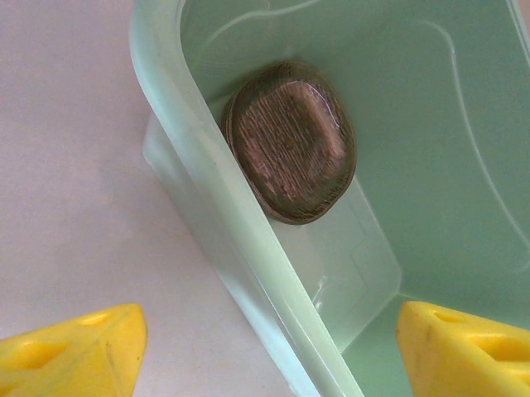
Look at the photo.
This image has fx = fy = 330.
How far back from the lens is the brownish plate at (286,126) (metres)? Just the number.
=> 0.309
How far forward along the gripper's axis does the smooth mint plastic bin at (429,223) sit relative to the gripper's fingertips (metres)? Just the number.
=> 0.237
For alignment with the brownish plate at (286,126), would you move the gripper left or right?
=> right
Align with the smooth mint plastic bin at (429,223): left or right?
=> right
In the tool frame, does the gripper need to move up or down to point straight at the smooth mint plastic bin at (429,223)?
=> down
